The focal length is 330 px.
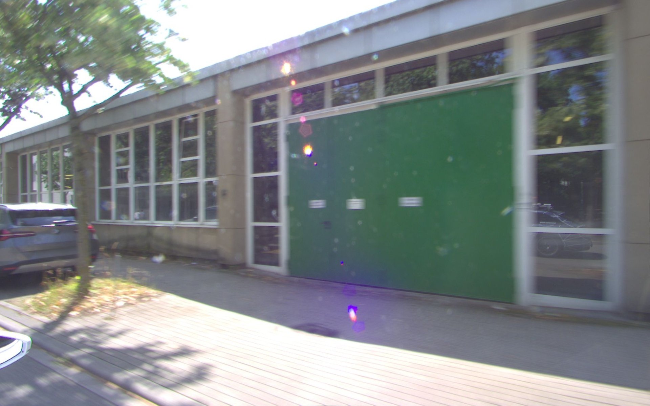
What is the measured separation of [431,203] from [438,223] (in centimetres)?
37

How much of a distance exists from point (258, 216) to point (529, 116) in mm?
6324

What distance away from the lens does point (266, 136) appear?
8.99 m

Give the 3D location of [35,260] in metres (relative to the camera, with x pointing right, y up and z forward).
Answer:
(-5.66, -0.96, 6.49)

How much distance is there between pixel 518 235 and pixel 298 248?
14.1ft

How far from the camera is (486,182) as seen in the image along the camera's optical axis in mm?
5473

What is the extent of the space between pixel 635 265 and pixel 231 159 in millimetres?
7375

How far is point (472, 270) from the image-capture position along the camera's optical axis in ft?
18.3

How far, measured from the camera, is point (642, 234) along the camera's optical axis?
13.5 ft

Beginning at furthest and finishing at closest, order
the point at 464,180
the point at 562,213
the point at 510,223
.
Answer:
the point at 464,180 → the point at 510,223 → the point at 562,213

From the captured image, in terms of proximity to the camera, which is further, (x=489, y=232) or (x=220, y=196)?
(x=220, y=196)

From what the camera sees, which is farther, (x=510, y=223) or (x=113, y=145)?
(x=113, y=145)

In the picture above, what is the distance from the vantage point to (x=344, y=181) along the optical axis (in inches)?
270

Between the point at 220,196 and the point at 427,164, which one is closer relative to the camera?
the point at 427,164

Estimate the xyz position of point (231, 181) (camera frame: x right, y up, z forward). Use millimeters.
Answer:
(-2221, 624, 7867)

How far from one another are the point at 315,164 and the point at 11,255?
5.86 m

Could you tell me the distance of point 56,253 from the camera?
22.3 feet

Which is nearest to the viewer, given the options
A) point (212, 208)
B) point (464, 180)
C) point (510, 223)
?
point (510, 223)

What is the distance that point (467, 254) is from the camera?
5.64 metres

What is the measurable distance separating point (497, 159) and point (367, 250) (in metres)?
2.77

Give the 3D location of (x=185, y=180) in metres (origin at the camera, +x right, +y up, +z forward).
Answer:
(-4.07, 0.80, 9.64)

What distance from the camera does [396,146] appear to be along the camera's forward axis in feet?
20.6

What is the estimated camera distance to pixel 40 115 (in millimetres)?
10470
